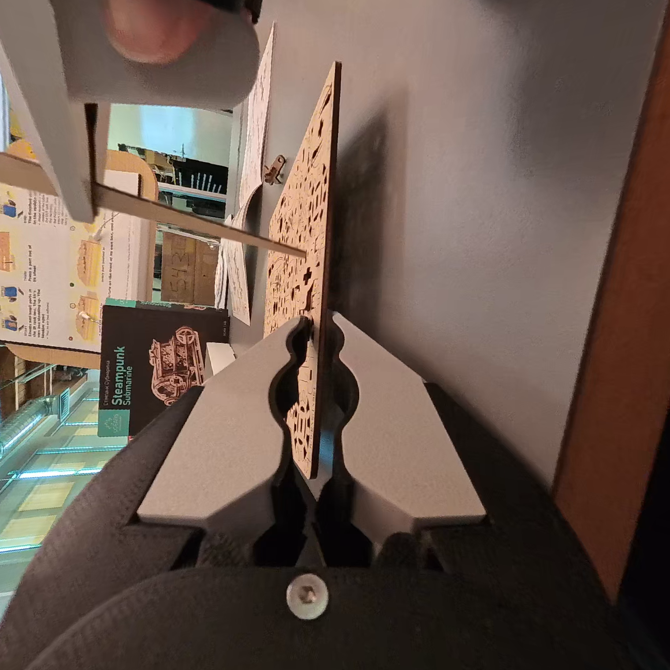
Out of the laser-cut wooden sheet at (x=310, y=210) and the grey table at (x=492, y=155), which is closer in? The grey table sits closer.
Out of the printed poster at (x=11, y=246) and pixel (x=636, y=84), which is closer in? Pixel (x=636, y=84) sits closer.
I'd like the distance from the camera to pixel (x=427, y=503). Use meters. Close to 0.066 meters.
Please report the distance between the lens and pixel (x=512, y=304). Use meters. The camera is 0.084 meters from pixel (x=512, y=304).
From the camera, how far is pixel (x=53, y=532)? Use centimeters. Approximately 5.9 centimeters.
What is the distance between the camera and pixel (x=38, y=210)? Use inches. Its depth is about 20.9 inches.
